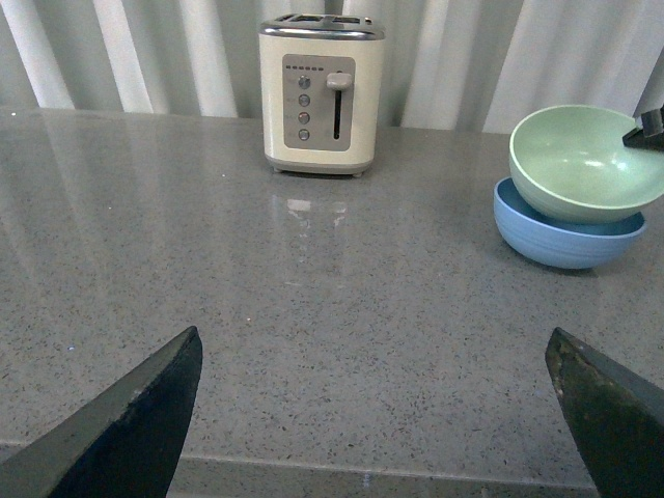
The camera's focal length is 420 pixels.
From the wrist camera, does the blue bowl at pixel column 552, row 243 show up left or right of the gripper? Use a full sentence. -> In this image, the blue bowl at pixel column 552, row 243 sits on the gripper's right.
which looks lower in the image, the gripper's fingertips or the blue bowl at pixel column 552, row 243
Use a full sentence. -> In the image, the gripper's fingertips appear lower than the blue bowl at pixel column 552, row 243.
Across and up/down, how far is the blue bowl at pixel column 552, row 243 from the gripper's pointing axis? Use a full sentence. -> To line the gripper up with the blue bowl at pixel column 552, row 243 in its own frame, it should move 0.180 meters right and 0.097 meters down.
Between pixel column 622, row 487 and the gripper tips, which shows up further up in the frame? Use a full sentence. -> The gripper tips are further up in the frame.
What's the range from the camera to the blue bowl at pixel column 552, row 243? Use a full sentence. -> From where the picture was taken, the blue bowl at pixel column 552, row 243 is about 0.351 meters away.
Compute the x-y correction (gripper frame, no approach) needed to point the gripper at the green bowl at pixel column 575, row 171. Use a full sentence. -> In the gripper's own frame, pointing the fingers straight at the green bowl at pixel column 575, row 171 calls for a shift of 0.241 meters right and 0.066 meters down.
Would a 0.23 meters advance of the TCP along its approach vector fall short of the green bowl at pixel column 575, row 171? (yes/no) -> Yes
